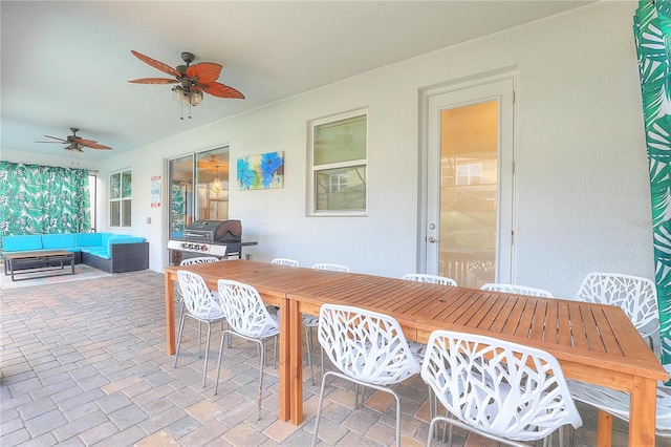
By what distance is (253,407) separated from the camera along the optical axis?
1816 millimetres

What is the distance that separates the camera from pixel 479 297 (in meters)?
1.66

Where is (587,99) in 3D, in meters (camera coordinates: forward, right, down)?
(2.20, 1.86, -0.92)

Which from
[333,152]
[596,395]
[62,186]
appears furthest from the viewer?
[62,186]

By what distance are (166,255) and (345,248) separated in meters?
4.34

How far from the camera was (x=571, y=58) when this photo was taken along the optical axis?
2244 mm

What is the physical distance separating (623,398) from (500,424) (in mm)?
653

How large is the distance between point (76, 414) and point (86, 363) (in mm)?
772

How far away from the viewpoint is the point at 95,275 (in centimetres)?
574

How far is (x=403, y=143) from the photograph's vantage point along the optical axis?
118 inches

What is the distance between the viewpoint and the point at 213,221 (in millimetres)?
3895

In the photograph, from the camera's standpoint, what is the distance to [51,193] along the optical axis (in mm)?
7246

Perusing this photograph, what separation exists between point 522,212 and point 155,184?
6.37 metres

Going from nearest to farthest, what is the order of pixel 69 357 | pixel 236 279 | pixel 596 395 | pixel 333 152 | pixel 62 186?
pixel 596 395 → pixel 236 279 → pixel 69 357 → pixel 333 152 → pixel 62 186

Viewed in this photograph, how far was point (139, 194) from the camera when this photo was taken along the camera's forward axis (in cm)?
653

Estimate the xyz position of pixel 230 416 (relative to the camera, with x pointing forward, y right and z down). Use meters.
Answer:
(1.73, -0.61, 1.12)

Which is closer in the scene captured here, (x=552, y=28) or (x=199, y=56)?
(x=552, y=28)

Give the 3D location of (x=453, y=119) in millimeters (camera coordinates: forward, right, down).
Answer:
(2855, 1131, -1000)

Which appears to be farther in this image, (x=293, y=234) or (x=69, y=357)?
(x=293, y=234)

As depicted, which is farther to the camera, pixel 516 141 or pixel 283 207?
pixel 283 207

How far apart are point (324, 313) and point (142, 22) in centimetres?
263

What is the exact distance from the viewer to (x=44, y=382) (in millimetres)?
2074

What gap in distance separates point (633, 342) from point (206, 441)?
75.8 inches
